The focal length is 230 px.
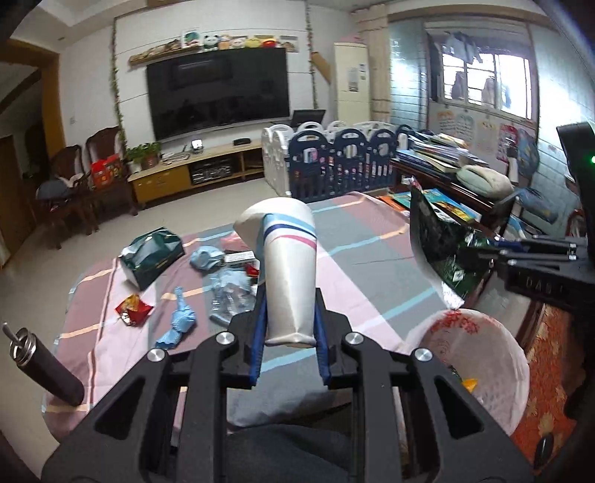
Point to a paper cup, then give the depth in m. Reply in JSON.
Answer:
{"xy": [285, 268], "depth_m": 0.105}

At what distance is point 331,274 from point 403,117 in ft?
9.862

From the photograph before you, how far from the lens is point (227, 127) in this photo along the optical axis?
241.8 centimetres

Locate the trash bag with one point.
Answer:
(480, 357)

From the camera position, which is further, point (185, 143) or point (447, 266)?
point (185, 143)

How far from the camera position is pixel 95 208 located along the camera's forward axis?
1.992 meters

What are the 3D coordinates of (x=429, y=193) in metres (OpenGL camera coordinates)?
(0.520, 0.166, -0.716)

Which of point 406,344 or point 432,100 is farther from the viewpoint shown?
point 432,100

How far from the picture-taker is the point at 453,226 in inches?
6.44

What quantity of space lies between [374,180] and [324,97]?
1.596m

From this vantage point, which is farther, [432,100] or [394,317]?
[432,100]

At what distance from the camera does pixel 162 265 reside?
0.477 meters

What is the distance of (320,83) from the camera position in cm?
255.0

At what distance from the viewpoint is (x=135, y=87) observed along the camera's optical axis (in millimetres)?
1700

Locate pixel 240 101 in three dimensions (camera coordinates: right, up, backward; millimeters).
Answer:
(-560, 1601, -2272)

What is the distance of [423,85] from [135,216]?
362.5cm

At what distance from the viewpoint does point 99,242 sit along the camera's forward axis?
163.5cm

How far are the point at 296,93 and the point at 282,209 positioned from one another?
2.985 metres

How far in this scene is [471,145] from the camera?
2465 millimetres
